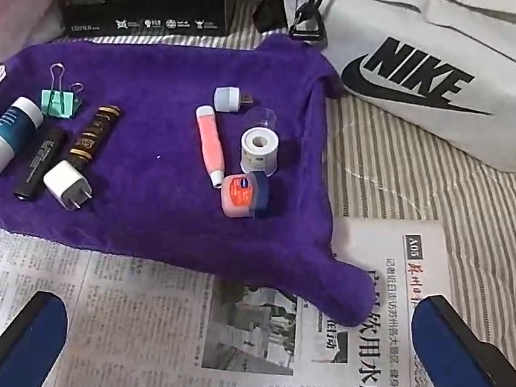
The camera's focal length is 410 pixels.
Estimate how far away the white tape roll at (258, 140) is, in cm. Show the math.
Physical size ~ 3.6 cm
Opposite edges: (259, 172), (260, 127)
Size in the image = sqrt((260 - 259)**2 + (172 - 127)**2) = 45 px
Distance from the camera = focal length * physical size / size in the image = 410 * 3.6 / 45 = 32.8 cm
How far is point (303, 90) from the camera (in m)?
0.362
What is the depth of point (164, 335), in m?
0.259
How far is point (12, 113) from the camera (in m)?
0.338
